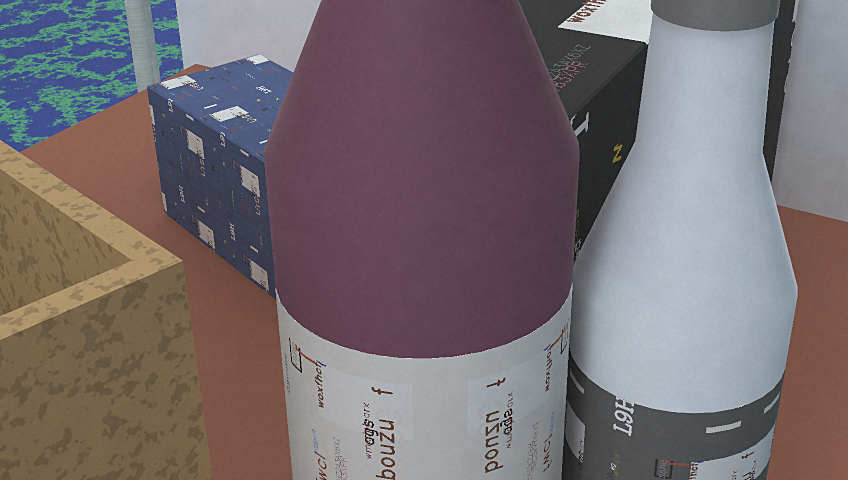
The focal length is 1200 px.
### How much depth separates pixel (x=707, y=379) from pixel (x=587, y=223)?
about 49 mm

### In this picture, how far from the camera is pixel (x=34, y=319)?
about 255 mm

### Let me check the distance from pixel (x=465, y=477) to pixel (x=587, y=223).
about 96 mm

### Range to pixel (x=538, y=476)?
about 311 mm

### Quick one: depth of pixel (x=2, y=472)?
about 262 mm

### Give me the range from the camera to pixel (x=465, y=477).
about 295 mm

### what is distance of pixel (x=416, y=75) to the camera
about 253 mm

